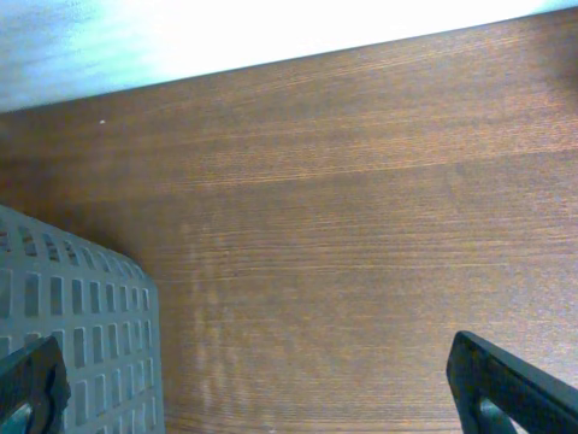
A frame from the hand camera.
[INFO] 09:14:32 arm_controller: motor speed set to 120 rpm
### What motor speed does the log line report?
120 rpm

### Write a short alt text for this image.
A wooden surface seen from a gripper's camera, with part of a grey plastic basket at the left edge.

### Distance of the grey basket at [54, 326] from the lens?
~25.8 cm

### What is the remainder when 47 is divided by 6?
The remainder is 5, because 6 times 7 is 42 and 47 minus 42 is 5.

### Find the depth of point [385, 64].
~44.7 cm

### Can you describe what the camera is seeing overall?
The view is mostly a brown surface with visible wood grain, and it is largely clear. A grey plastic basket with rows of slots comes in at the left, and dark gripper fingers show at the lower corners. A bright, pale area runs along the top.

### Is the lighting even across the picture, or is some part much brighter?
It is uneven, with a very bright pale area along the top and darker shading elsewhere.

### How do point [338, 291] and point [113, 163] compare, which is closer to the camera?
Point [338, 291]

